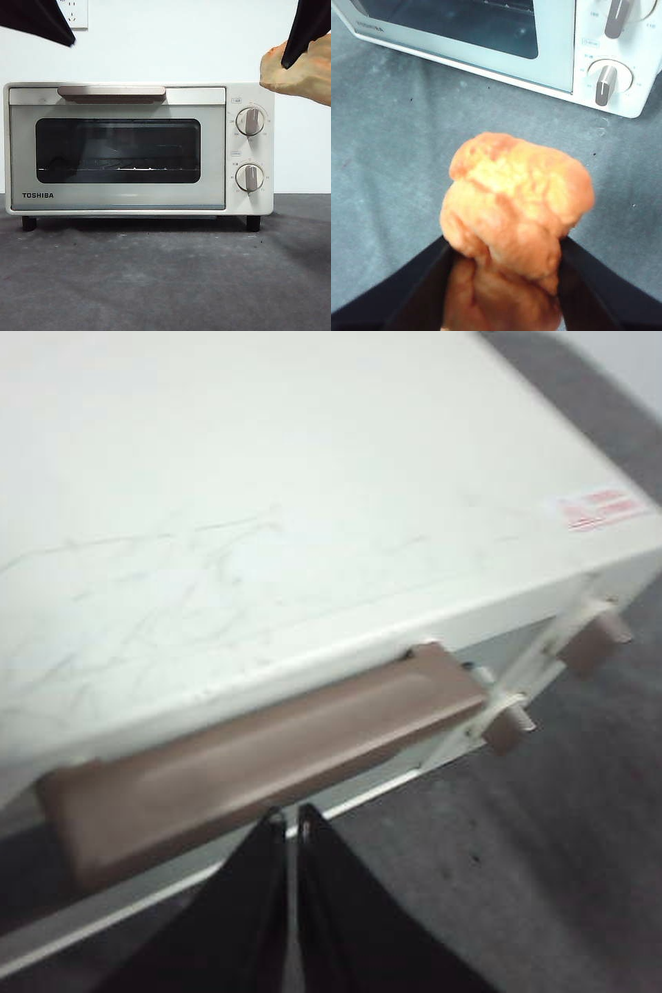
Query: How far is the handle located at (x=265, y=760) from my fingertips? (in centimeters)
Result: 5.9
